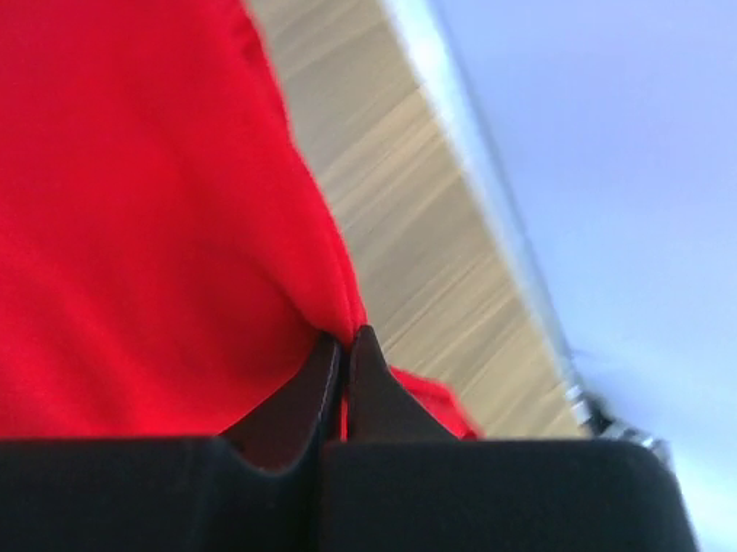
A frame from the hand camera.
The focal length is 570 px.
Report the depth value at the spot at x=707, y=308.
A: 50 cm B: 27 cm
=> B
how far is it the spot at x=707, y=308 to the spot at x=352, y=238
A: 18 cm B: 12 cm
=> A
Which of these is closer to the viewer: the spot at x=699, y=222 or the spot at x=144, y=100?
A: the spot at x=699, y=222 B: the spot at x=144, y=100
=> B
Does the camera see the spot at x=352, y=238 at a greater distance than the spot at x=117, y=157?
A: No B: Yes
=> B
Pick the farther one: the spot at x=410, y=87 or the spot at x=5, y=66.
A: the spot at x=5, y=66 B: the spot at x=410, y=87
=> B
Say how far the spot at x=144, y=100 is from the spot at x=699, y=222.
A: 41 cm B: 21 cm
=> B
